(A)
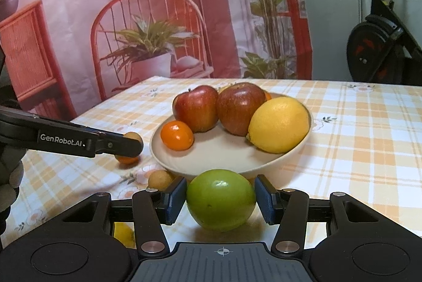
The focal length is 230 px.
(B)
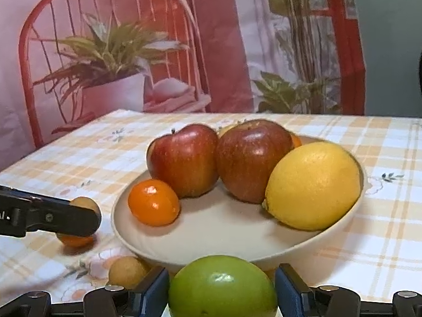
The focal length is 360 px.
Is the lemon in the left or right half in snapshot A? right
